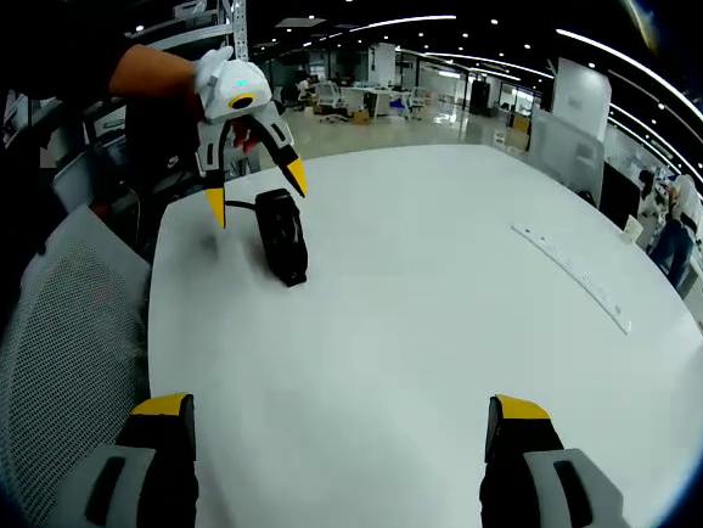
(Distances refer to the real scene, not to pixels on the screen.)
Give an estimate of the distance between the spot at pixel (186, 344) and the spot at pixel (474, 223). That's roughly 43.6 centimeters.
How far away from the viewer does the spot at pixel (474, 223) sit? It's roughly 38.2 centimeters from the lens.
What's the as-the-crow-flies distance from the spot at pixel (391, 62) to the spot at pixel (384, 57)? About 16.4 centimeters, straight-line.
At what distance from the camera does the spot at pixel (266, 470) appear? Estimated at 14.5 centimeters.
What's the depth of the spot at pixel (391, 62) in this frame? Its depth is about 393.8 centimeters.
